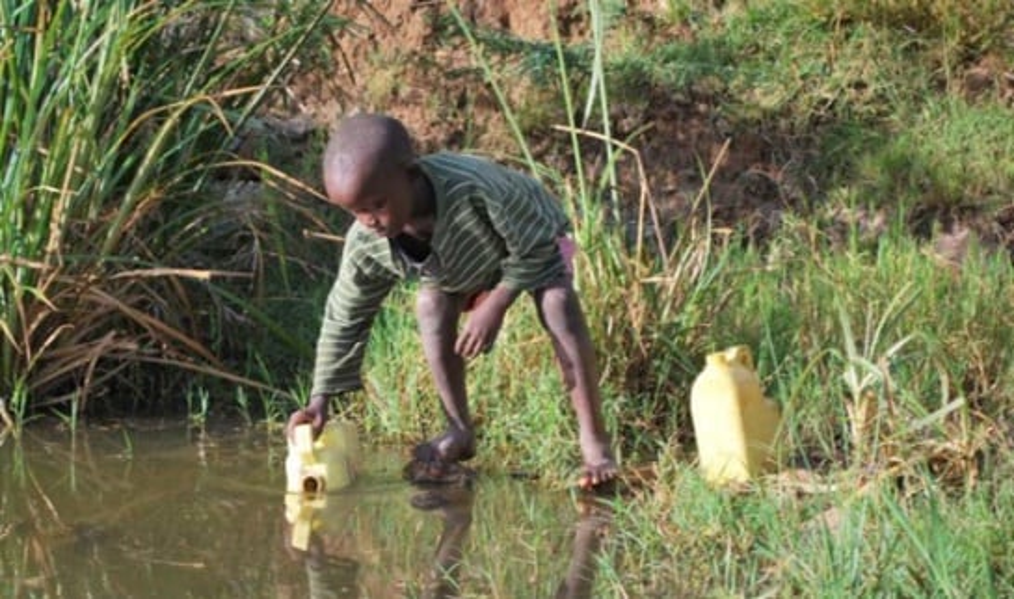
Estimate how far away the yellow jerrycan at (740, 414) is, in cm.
530.5
